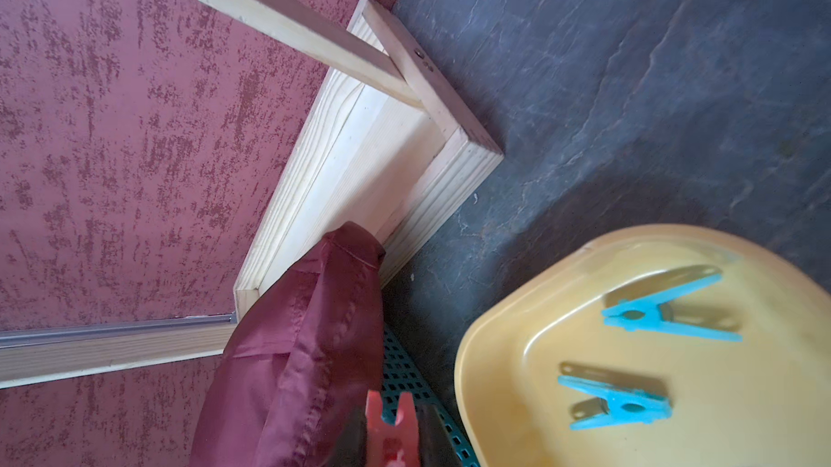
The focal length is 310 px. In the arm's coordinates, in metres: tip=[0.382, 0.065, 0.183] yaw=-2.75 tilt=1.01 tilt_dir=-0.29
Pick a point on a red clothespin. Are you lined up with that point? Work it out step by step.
Red clothespin: at (390, 454)
Spot straight below the gripper: (588, 351)
Error right in the picture ≈ 0.017 m, ignoring height (the point only appears left of the landing spot because of the viewpoint)
Error up in the picture ≈ 0.003 m
Picture right, in the arm's axes = (cos(yaw), sin(yaw)) = (cos(-2.75), sin(-2.75)) = (-0.924, -0.382)
Picture up, in the arm's axes = (-sin(yaw), cos(yaw)) = (0.382, -0.924)
Move = error right · picture right + error up · picture up = 0.017 · (-0.924, -0.382) + 0.003 · (0.382, -0.924) = (-0.015, -0.009) m
Target = tip + move = (0.382, 0.065) + (-0.015, -0.009) = (0.367, 0.056) m
Distance to move = √((-0.015)² + (-0.009)²) = 0.017 m
Lined up (within 0.02 m)? 0.017 < 0.02, so yes
